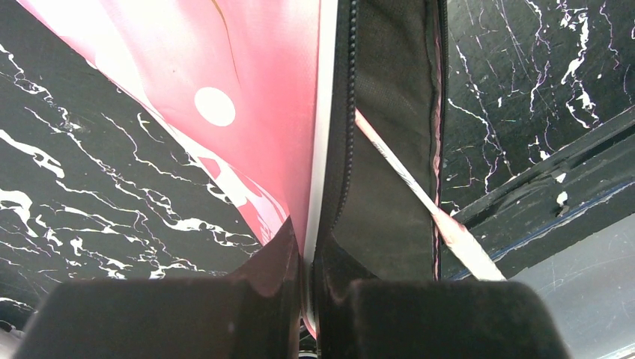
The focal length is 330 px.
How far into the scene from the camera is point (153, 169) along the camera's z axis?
264mm

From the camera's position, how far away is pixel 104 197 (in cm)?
27.2

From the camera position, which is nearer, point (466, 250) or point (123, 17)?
point (123, 17)

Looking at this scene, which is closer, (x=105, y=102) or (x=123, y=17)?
(x=123, y=17)

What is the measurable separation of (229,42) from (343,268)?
164 millimetres

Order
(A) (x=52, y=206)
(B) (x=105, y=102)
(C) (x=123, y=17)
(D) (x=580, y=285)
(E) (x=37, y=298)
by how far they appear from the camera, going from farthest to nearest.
(D) (x=580, y=285), (E) (x=37, y=298), (A) (x=52, y=206), (B) (x=105, y=102), (C) (x=123, y=17)

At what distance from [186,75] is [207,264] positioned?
0.195 meters

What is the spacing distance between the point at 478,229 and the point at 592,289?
0.827 feet

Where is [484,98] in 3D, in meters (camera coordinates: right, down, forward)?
(0.144, -0.071, 0.268)

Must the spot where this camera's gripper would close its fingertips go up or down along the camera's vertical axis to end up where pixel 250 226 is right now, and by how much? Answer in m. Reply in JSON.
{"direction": "down", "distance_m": 0.023}

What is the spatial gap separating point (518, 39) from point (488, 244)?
23.0cm

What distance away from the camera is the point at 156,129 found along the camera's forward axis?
24.6 centimetres

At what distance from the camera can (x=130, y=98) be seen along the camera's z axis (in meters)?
0.231

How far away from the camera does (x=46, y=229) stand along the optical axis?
0.924ft

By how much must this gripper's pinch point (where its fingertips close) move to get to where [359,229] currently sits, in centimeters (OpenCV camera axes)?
(5.0, 2.8, 17.4)

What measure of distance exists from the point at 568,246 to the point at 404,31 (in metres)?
0.352

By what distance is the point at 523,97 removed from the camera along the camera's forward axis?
0.273 meters

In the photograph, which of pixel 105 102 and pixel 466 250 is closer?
pixel 105 102

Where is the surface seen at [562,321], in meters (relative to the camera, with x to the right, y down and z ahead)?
(0.391, 0.216, 0.499)

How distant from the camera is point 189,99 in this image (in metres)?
0.222

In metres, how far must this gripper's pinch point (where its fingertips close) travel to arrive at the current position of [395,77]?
0.150

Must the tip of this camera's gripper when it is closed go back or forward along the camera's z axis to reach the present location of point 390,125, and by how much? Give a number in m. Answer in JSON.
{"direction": "forward", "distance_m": 0.115}

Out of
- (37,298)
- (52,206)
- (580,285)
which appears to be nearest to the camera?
(52,206)

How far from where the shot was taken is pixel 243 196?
282 millimetres

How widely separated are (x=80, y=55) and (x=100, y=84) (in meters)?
0.020

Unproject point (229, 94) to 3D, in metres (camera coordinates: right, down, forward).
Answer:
(-0.055, -0.059, 0.217)

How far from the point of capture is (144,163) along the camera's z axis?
260 mm
